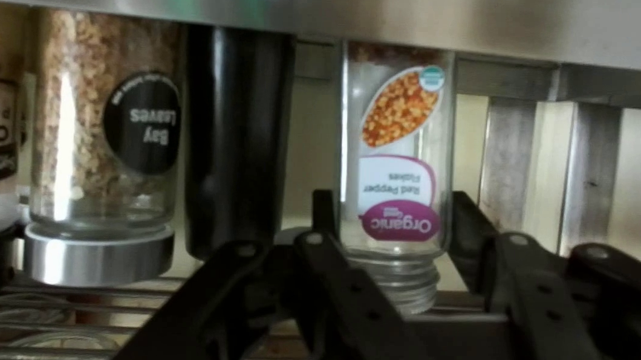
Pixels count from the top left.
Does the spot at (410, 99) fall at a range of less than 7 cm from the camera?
no

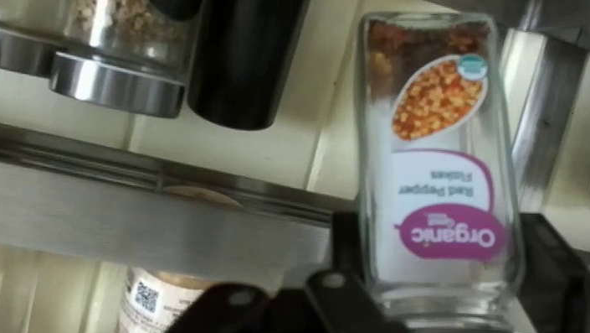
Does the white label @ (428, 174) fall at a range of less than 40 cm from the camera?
yes

